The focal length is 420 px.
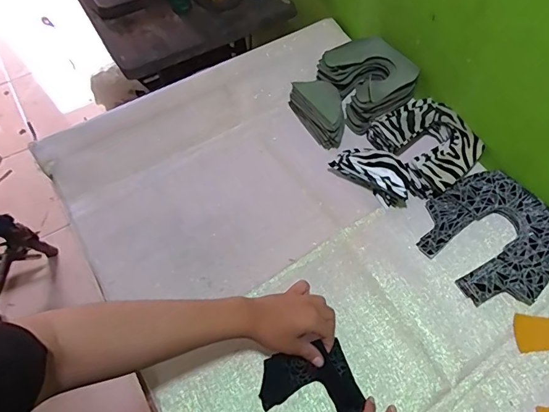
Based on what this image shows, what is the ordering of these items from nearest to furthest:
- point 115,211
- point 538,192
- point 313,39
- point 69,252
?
1. point 538,192
2. point 115,211
3. point 313,39
4. point 69,252

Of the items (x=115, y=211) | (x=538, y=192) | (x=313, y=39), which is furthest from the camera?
(x=313, y=39)

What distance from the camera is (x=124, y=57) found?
892 millimetres

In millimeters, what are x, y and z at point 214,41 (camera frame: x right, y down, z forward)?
(-120, -348, 910)

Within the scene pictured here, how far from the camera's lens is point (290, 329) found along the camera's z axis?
50.1cm

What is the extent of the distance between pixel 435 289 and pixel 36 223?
1.522 meters

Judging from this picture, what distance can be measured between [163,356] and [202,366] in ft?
0.467

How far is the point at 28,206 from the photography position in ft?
5.559

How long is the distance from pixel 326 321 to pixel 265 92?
453mm

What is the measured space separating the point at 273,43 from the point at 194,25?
0.590 ft

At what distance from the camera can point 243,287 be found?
625 mm

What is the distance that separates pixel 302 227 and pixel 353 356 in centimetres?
20.5

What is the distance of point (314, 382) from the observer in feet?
1.795

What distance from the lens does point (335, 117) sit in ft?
2.226

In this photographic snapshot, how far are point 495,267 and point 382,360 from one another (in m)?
0.204

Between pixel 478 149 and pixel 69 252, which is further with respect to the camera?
pixel 69 252

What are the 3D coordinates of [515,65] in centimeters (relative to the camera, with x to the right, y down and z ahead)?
(33.0, -19.3, 53.0)

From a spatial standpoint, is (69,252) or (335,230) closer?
(335,230)

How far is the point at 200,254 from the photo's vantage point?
2.163ft

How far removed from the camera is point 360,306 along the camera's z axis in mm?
586

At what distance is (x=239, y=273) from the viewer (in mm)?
634

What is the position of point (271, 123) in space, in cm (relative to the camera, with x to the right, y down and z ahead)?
(-0.1, -15.2, 77.6)
